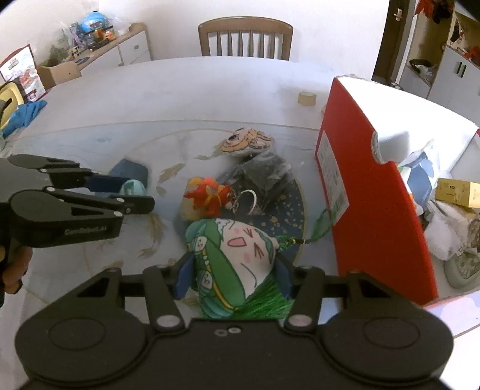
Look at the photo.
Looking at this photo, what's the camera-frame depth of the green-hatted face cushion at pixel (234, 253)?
5.1 inches
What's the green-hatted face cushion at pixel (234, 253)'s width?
1.9 inches
